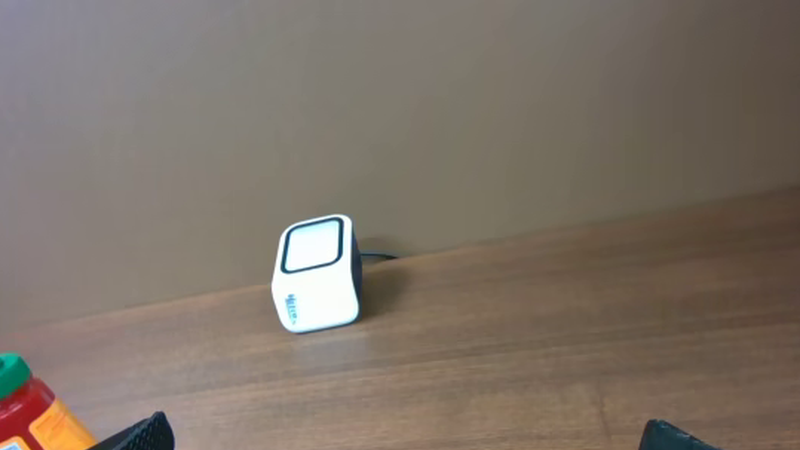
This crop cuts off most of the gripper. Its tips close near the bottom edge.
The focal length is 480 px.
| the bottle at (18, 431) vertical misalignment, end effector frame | Down 119 millimetres. |
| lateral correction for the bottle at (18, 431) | Left. |
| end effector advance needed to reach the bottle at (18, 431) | 125 millimetres. |
